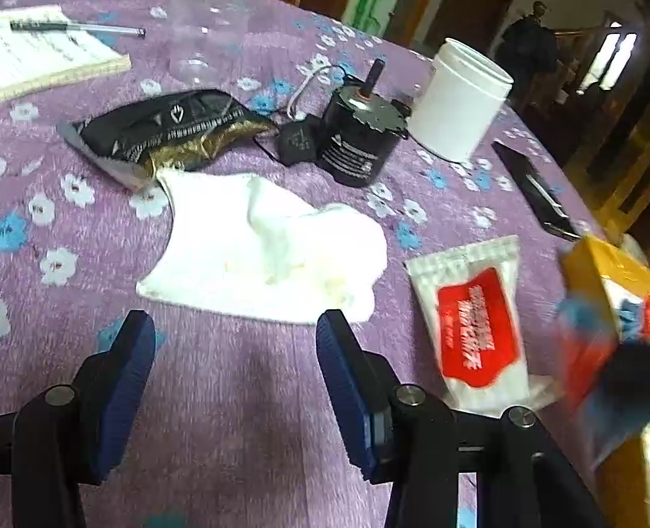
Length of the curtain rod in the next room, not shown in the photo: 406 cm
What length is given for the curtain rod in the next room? The curtain rod's length is given as 406 cm.
the depth at the white cloth located at [267, 246]? approximately 7.9 in
Please tell me the depth of point [70, 195] as seen from the camera. approximately 6.8 in
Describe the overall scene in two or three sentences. A table with a purple flowered tablecloth holds a mix of items, including a folded white cloth, a black and gold packet, a white container and a packet with a red label. Two black gripper fingers reach in from the bottom of the view. A dim room is visible in the background at the upper right.
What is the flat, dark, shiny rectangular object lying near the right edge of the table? A smartphone
Figure out the depth difference between point [27, 289] and the closer point [411, 426] approximately 2.3 in
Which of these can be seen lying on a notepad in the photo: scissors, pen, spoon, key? Pen
